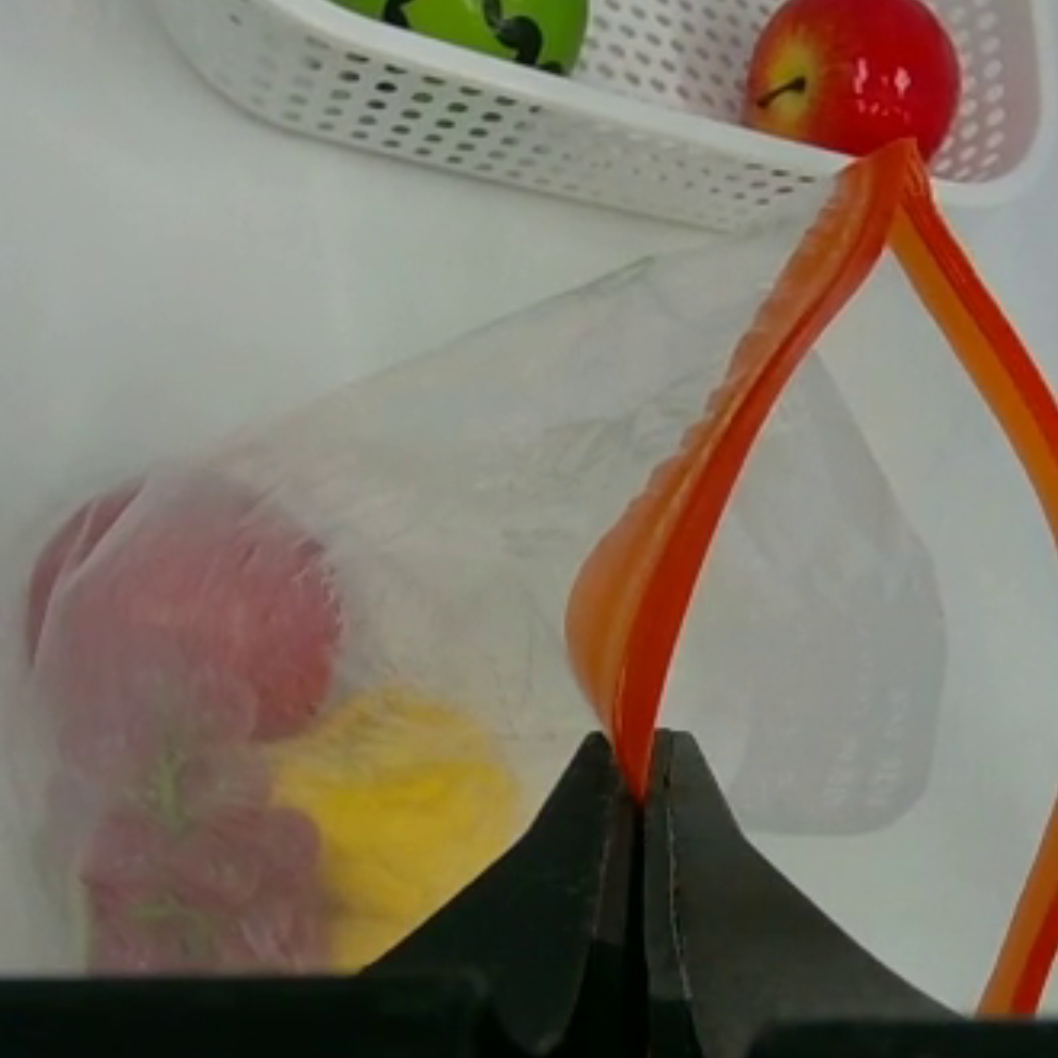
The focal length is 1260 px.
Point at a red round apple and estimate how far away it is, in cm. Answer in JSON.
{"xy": [854, 65], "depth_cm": 46.2}
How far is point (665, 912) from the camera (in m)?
0.09
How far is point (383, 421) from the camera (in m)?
0.39
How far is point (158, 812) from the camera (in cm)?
31.7
